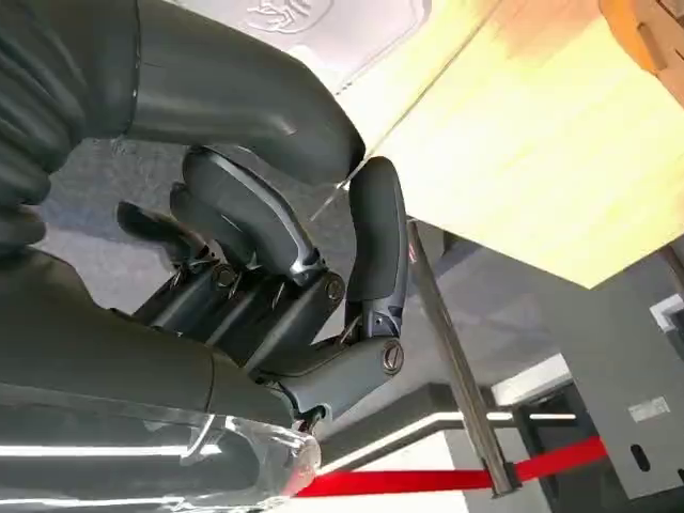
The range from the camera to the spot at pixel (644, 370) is 0.86 m.
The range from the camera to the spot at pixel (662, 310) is 2.78 m.
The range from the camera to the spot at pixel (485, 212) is 0.37 m.
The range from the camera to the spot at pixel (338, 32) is 0.20 m.
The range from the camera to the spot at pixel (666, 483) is 0.76 m.
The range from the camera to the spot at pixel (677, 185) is 0.40 m.
